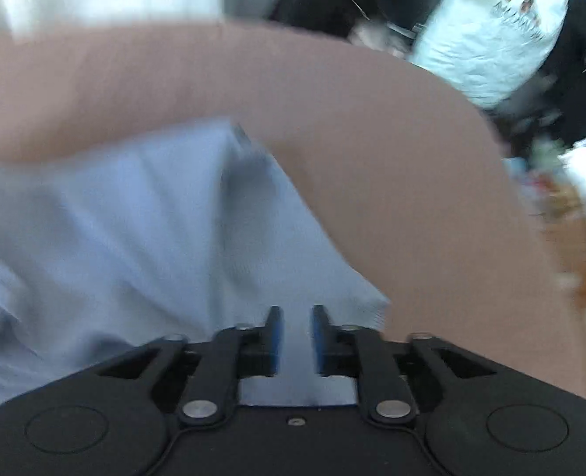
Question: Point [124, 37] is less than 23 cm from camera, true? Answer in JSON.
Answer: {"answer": false}

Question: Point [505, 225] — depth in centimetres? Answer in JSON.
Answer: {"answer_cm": 32.4}

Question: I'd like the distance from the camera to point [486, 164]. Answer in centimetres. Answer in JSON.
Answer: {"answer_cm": 38.0}

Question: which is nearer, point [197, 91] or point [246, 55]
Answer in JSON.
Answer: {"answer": "point [197, 91]"}

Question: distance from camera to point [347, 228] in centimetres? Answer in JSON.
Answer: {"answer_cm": 25.8}

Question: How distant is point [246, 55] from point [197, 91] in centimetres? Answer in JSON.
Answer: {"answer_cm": 10.7}

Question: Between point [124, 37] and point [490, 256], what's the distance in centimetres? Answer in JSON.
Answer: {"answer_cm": 50.3}

